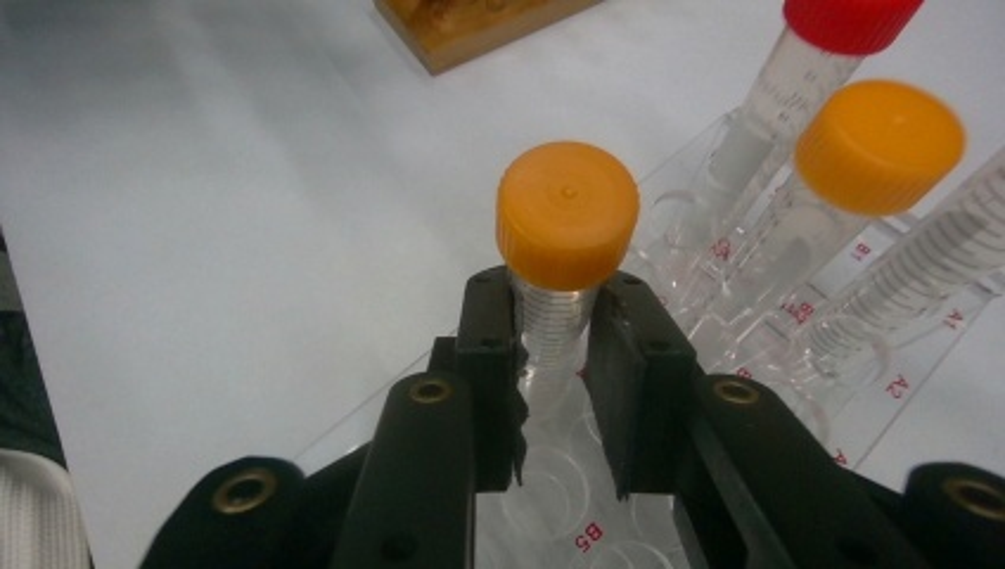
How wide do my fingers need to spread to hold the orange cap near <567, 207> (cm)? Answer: 1.5cm
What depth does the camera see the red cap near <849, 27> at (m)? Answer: 0.090m
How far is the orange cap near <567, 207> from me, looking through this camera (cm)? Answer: 5.9cm
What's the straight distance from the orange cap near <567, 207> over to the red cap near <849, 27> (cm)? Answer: 7.2cm
